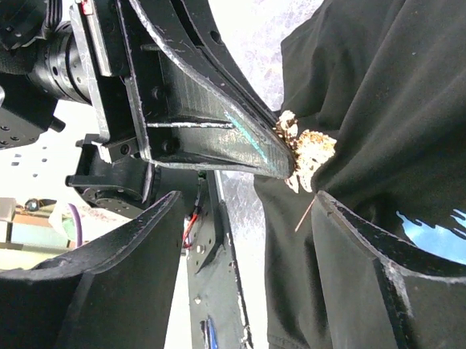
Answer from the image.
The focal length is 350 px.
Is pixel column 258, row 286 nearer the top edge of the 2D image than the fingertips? No
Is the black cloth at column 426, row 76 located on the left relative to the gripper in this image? No
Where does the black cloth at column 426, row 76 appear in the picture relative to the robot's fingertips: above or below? Above
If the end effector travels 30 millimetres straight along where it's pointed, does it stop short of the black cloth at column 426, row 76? Yes
